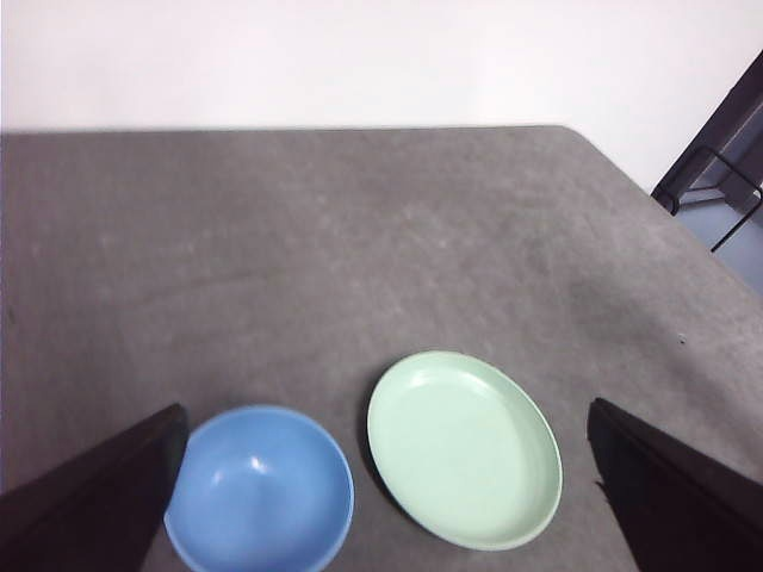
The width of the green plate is 199 millimetres.
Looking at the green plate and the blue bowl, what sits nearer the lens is the blue bowl.
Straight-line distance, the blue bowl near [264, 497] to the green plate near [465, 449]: 197 millimetres.
